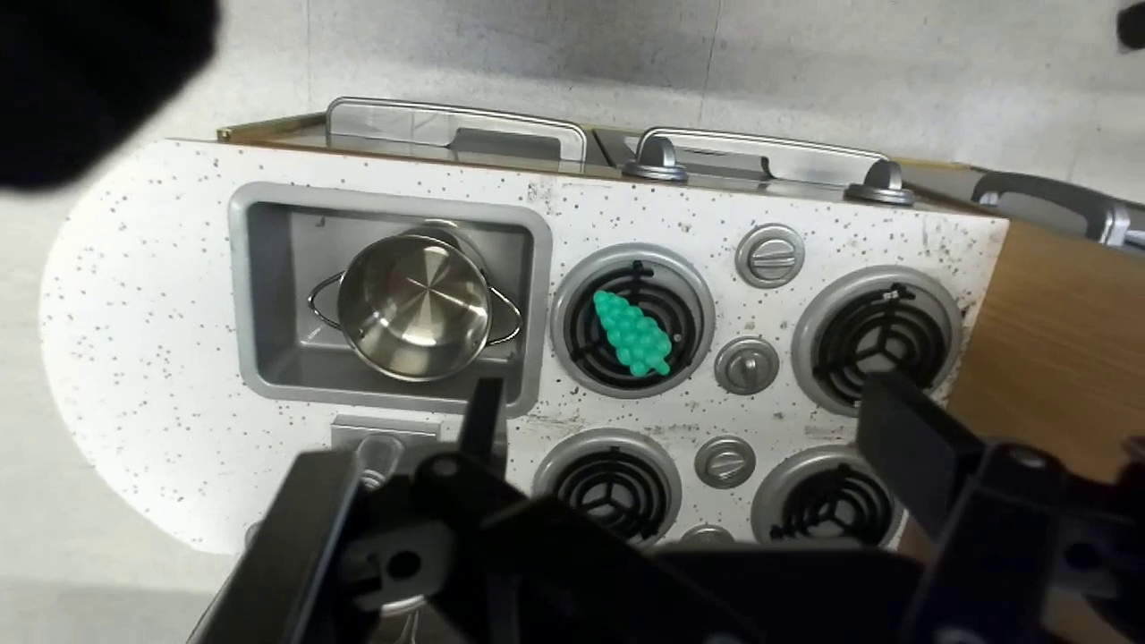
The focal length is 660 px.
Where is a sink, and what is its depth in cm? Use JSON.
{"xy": [242, 294], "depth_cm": 53.5}
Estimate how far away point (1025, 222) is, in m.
0.50
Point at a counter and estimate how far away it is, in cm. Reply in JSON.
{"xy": [143, 314], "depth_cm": 54.1}
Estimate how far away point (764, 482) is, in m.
0.60
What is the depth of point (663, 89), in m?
1.02
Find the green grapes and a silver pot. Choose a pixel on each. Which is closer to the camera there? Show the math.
Green grapes: pixel (631, 335), depth ≈ 49.9 cm
Silver pot: pixel (415, 308), depth ≈ 58.3 cm
Comparison: 49.9 < 58.3
Closer: green grapes
